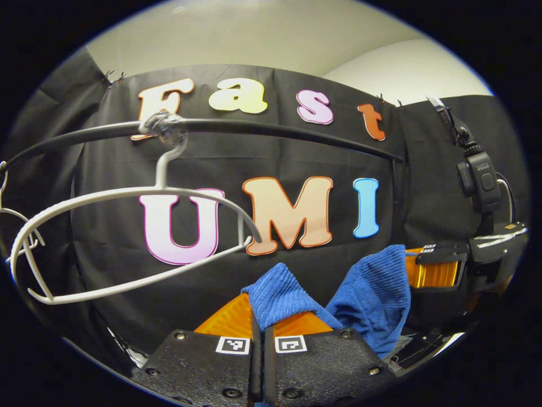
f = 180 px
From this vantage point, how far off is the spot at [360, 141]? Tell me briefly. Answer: Estimated at 718 mm.
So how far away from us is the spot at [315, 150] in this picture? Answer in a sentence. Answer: Its depth is about 681 mm.
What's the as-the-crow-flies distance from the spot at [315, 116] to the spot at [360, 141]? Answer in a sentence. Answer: My estimate is 245 mm.
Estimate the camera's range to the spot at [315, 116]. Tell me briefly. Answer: Around 709 mm.
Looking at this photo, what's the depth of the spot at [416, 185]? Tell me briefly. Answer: 661 mm or so.
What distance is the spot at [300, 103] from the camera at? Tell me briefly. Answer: Approximately 705 mm.
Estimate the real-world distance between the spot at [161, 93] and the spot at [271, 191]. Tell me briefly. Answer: Estimated: 707 mm.
